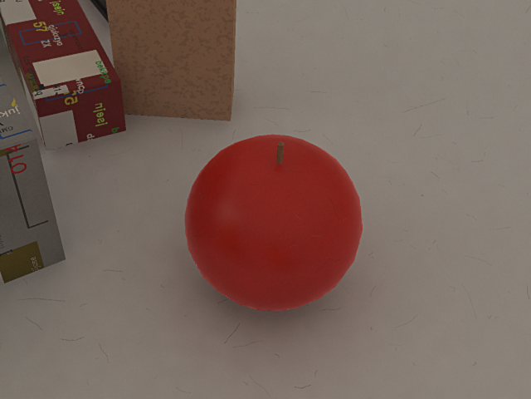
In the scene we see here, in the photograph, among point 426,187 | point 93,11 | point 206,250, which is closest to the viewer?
point 206,250

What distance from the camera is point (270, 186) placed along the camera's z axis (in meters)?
0.27

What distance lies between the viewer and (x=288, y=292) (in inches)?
11.02

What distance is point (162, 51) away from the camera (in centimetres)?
37.4

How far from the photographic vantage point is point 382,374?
0.978 feet

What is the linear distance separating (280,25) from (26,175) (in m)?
0.25

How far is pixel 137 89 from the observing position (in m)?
0.39

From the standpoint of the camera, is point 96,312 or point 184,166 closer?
point 96,312

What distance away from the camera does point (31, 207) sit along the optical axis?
0.30 m

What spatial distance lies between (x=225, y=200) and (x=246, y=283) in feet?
0.11

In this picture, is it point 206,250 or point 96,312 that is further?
point 96,312

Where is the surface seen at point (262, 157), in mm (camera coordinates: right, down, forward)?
(-1, -17, 283)

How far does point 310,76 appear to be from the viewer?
1.454 ft

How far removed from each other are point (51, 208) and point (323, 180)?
12.0 cm

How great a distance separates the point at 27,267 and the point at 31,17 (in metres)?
0.17

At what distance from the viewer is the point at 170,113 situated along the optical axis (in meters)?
0.41

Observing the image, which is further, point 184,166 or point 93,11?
point 93,11

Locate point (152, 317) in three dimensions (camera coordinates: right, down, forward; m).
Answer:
(-0.051, 0.053, 0.311)

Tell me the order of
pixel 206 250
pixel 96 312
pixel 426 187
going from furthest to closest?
pixel 426 187, pixel 96 312, pixel 206 250

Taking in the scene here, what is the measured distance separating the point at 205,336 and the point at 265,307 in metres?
0.03

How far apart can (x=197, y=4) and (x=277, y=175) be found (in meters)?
0.12

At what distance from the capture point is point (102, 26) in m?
0.47

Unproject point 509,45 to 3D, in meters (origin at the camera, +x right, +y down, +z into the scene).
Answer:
(0.170, -0.107, 0.482)
